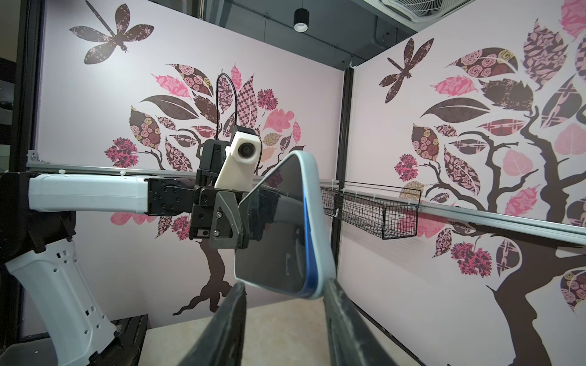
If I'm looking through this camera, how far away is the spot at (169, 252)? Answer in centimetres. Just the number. 70.0
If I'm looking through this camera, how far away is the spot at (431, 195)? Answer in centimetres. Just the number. 62.3
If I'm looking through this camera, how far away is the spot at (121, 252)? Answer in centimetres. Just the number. 64.4
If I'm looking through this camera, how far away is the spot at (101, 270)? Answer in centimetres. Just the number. 62.5
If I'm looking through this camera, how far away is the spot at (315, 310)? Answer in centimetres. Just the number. 76.9
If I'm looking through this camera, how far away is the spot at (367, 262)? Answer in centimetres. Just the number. 82.6
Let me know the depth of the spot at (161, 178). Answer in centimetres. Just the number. 33.3
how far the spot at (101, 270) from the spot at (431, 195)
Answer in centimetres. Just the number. 102.6
